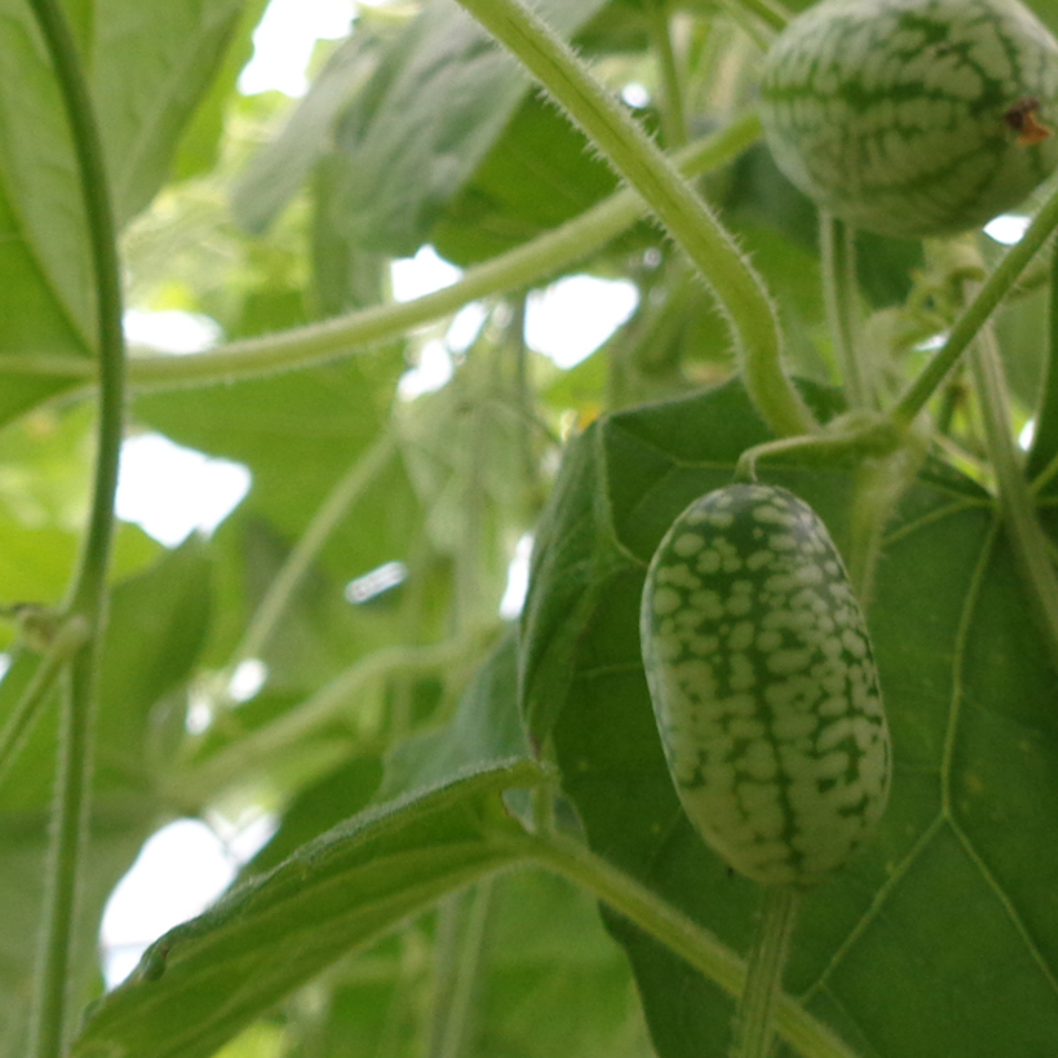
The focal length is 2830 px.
With the green leaf seen at (934,853) set to zero depth, the point at (59,302) sits at 0.048 meters.
With the point at (766,529) set to zero depth, the dark green leaf seen at (273,944) sits at 0.030 meters.
With the oval striped fruit seen at (766,687) set to zero depth, the point at (930,861) sits at 0.036 meters.
The estimated depth of the point at (1012,977) from the camera is 0.209 meters.
The segment joining the green leaf seen at (934,853) and the point at (59,302) has a length of 0.100 meters.
Measured in 3D, the distance from the dark green leaf seen at (273,944) to the oval striped fruit seen at (766,687) is 0.054 meters.
